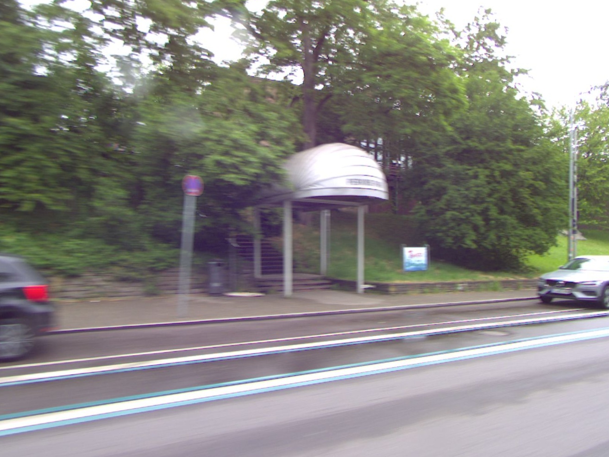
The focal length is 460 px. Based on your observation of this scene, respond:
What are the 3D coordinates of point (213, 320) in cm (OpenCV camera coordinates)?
(-192, 185, 940)

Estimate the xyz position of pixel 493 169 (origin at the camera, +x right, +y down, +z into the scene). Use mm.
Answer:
(7481, -2237, 18962)

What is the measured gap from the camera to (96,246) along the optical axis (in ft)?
40.2

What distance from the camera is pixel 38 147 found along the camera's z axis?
41.0 feet

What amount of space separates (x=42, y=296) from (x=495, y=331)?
796cm

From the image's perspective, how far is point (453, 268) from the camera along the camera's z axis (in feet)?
60.8

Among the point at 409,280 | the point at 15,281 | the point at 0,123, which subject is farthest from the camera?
the point at 409,280

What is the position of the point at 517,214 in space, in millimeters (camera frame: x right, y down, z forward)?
(9790, -580, 22021)

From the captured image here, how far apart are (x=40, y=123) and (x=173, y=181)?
3764 mm

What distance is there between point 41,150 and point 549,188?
20507 mm

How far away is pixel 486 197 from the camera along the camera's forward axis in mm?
19131

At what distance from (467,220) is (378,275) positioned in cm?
564

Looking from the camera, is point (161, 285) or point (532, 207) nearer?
point (161, 285)

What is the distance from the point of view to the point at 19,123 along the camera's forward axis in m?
11.9

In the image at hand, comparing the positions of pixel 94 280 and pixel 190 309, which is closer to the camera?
pixel 190 309

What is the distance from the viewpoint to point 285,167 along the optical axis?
13.8 m

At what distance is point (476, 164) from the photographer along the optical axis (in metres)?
20.3

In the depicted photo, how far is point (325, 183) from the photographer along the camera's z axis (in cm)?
1264

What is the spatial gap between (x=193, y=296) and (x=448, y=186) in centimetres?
1154

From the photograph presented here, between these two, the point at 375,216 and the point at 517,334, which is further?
the point at 375,216

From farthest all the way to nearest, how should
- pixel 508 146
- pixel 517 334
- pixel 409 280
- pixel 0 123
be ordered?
pixel 508 146
pixel 409 280
pixel 0 123
pixel 517 334

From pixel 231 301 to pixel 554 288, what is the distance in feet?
32.5

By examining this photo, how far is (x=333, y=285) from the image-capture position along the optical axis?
1613 cm
